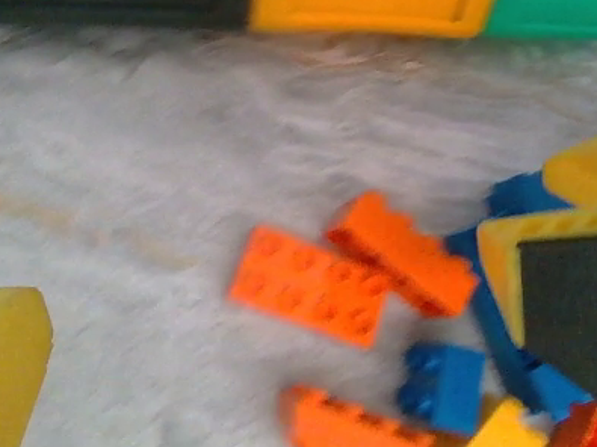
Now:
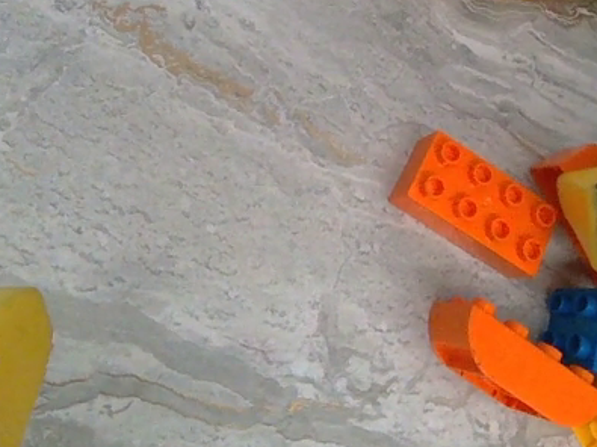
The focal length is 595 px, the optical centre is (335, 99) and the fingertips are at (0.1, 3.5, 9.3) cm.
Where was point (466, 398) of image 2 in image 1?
out of view
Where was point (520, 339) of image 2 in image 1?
[351, 418]
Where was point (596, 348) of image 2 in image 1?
[438, 400]
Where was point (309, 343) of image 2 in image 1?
out of view
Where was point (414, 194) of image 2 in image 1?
[239, 292]
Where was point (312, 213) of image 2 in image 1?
[143, 327]
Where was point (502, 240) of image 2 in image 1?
[332, 320]
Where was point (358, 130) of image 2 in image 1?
[186, 233]
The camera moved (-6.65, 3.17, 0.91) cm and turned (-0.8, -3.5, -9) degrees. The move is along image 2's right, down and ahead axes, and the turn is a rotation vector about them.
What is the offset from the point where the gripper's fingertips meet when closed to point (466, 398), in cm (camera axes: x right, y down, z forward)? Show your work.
In image 1: out of view, so can't triangulate
Depth: about 23.3 cm
Right of the camera: about 5.2 cm
Down from the camera: about 11.9 cm
Offset = (right, down, depth) - fingertips = (5.2, 11.9, 23.3) - (0.1, 3.5, 9.3) = (5.1, 8.4, 14.0) cm
If I closed now, would that point be between the fingertips? no
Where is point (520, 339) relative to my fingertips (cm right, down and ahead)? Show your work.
In image 1: (351, 418)
Lens distortion: small
Without the rotation = (351, 418) rotated by (0.8, 3.5, 9) degrees = (338, 409)
Shift in x = 338 - 520 = -182 px
Pixels from centre = 338 - 335 = 3 px
Depth = (focal length * move right - pixels from centre * move ahead) / shift = (595 * (-6.65) - 3 * 0.91) / (-182) = (-3956.75 - 2.73) / (-182) = -3959.48 / (-182) = 21.8 cm
Right of the camera: about 6.9 cm
Down from the camera: about 8.9 cm
Offset = (right, down, depth) - fingertips = (6.9, 8.9, 21.8) - (0.1, 3.5, 9.3) = (6.8, 5.4, 12.5) cm
If I closed now, would that point be between the fingertips? no
